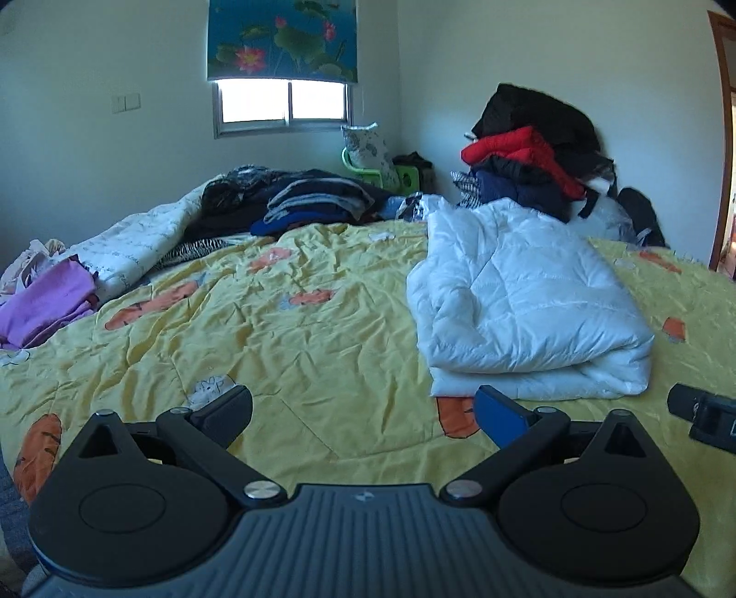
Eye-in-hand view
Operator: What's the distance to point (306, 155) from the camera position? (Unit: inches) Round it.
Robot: It's 90 in away.
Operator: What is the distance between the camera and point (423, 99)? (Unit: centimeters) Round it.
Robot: I'd estimate 253 cm.
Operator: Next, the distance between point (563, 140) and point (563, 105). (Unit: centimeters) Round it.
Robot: My estimate is 31 cm.
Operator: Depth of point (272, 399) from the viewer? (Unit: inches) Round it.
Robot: Maybe 12 in.
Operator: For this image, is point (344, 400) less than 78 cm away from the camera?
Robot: yep
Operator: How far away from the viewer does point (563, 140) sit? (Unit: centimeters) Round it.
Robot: It's about 145 cm away.
